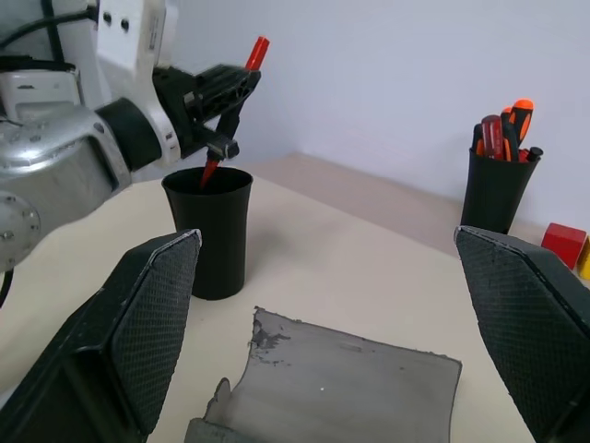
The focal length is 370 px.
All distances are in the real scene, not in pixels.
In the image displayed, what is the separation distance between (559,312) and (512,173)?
45.2 cm

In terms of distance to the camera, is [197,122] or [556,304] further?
[197,122]

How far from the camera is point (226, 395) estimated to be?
24.7 centimetres

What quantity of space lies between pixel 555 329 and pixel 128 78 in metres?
0.240

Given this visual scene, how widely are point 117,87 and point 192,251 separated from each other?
193 mm

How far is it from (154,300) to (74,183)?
0.578ft

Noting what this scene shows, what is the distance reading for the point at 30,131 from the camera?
0.204 m

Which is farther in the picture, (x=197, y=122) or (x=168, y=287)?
(x=197, y=122)

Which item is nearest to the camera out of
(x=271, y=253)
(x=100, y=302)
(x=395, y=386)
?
(x=100, y=302)

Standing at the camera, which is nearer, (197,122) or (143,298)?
(143,298)

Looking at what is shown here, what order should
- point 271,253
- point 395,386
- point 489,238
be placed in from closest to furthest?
point 489,238
point 395,386
point 271,253

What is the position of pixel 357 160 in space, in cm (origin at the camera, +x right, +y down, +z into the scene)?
(13.3, -12.2, 73.5)

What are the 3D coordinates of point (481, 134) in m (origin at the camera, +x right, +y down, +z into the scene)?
(0.240, -0.109, 0.458)

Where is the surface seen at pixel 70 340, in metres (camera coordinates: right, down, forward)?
(-0.034, 0.019, 0.056)

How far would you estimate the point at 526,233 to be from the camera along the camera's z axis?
0.501 metres

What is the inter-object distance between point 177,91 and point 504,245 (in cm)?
22.8

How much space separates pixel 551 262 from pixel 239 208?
27.2 centimetres

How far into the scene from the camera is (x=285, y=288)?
0.373 meters

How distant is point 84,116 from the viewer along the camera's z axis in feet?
0.708

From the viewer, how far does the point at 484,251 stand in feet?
0.283

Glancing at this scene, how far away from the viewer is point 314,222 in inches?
20.37

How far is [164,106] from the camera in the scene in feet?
0.798

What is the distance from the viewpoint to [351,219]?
20.94 inches
